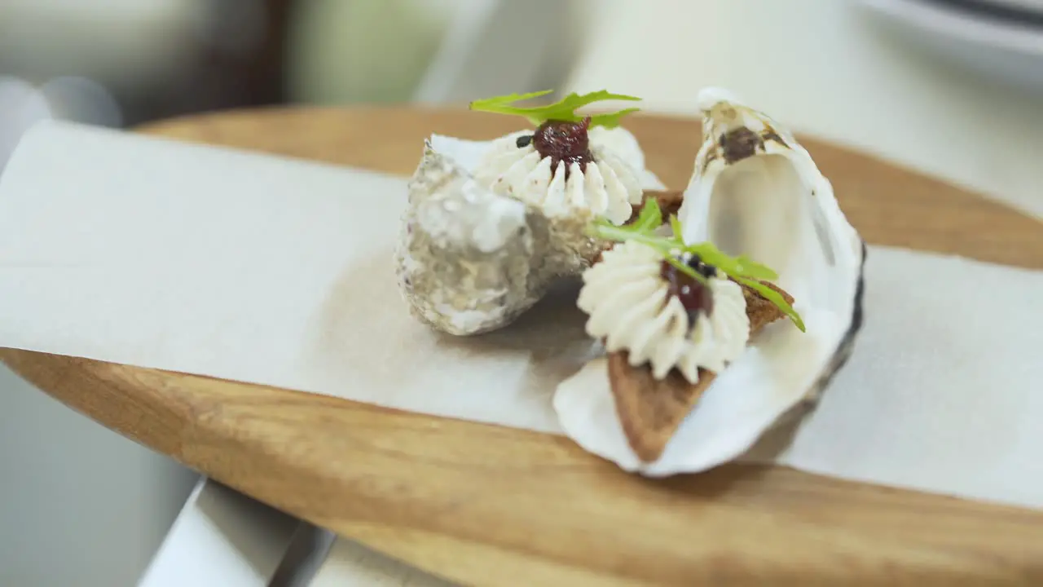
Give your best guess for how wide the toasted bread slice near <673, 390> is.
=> 22 millimeters
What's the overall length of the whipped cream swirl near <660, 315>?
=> 43 millimeters
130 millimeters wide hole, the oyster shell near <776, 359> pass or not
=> yes
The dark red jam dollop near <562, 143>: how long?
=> 19 millimeters
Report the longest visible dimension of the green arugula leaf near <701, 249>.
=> 57 millimeters
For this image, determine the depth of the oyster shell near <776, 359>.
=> 330 millimeters
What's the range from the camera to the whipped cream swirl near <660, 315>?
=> 312 millimeters
